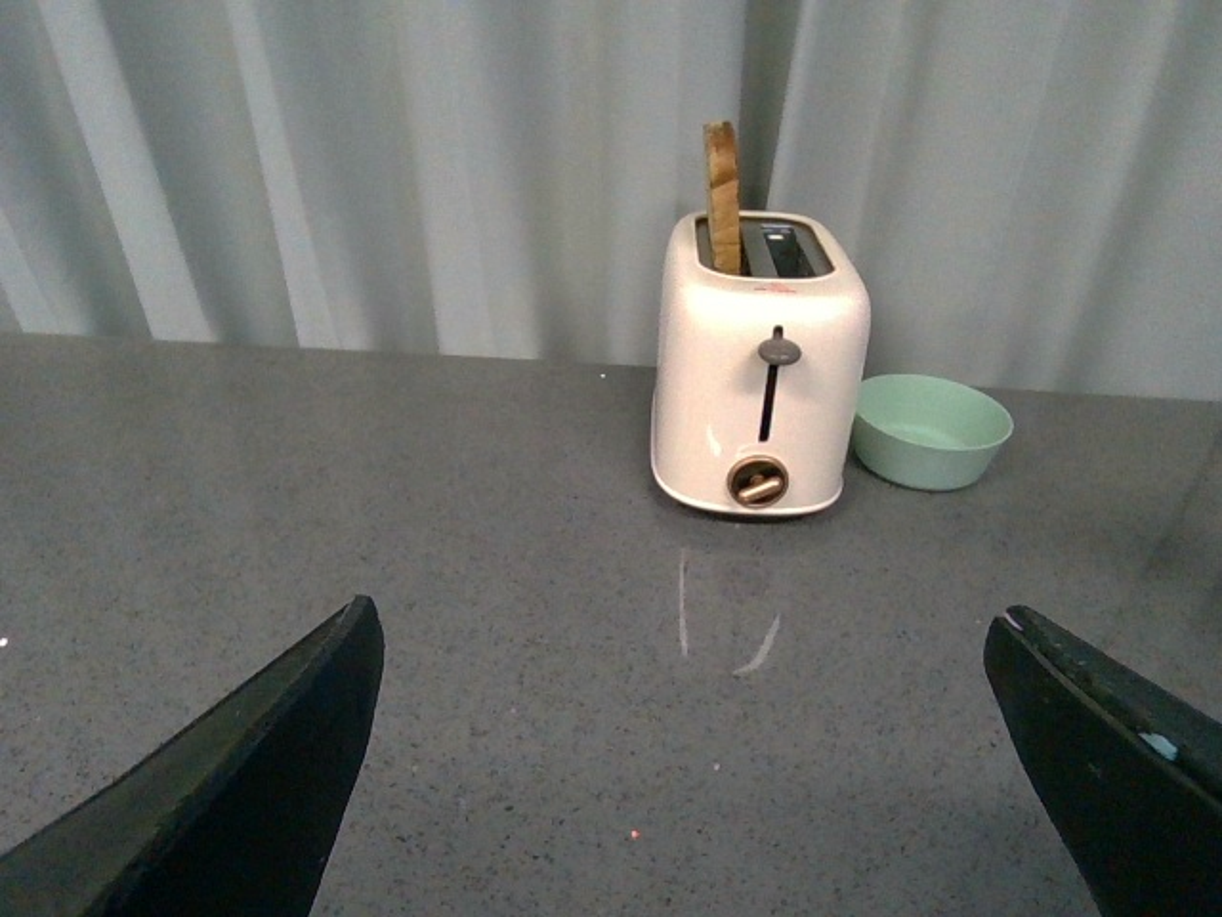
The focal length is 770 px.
50 millimeters wide hole, the cream toaster at pixel 760,348 pass or not
Answer:
No.
what depth is the cream toaster at pixel 760,348 at
Answer:
438 millimeters.
